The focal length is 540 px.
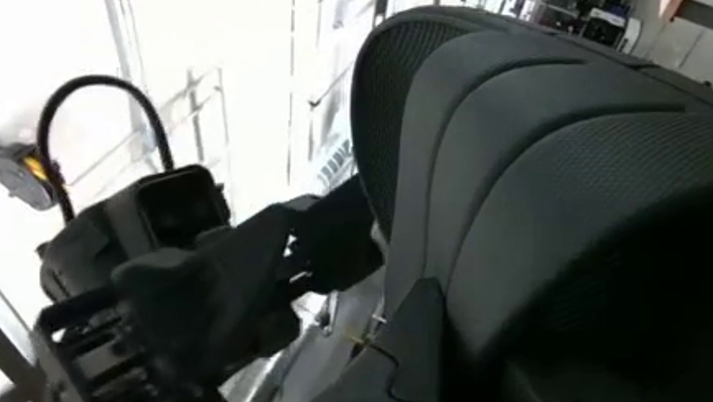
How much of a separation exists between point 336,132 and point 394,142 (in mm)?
5463

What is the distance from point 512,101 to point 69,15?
273.2 cm

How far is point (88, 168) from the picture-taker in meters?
2.854

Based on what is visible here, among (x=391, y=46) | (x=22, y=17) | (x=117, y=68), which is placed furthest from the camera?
(x=117, y=68)

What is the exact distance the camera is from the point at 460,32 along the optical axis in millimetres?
139

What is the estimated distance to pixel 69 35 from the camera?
2.438 m

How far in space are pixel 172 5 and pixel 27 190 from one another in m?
1.254

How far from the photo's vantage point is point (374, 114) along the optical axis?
0.170 m

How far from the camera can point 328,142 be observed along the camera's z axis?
553.1 centimetres

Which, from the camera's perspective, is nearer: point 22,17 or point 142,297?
point 142,297

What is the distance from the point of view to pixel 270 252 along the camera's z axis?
211 mm

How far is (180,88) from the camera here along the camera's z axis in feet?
10.741

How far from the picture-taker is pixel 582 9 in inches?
205.07

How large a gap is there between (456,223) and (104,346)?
7.19 inches

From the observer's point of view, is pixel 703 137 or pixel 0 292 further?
pixel 0 292

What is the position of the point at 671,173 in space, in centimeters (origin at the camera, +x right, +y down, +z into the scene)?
(4.4, -0.4, 7.2)

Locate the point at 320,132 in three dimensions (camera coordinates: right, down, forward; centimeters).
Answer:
(-35.0, -68.2, 540.8)

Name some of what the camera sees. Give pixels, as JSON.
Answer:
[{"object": "wide strap", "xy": [593, 289]}]
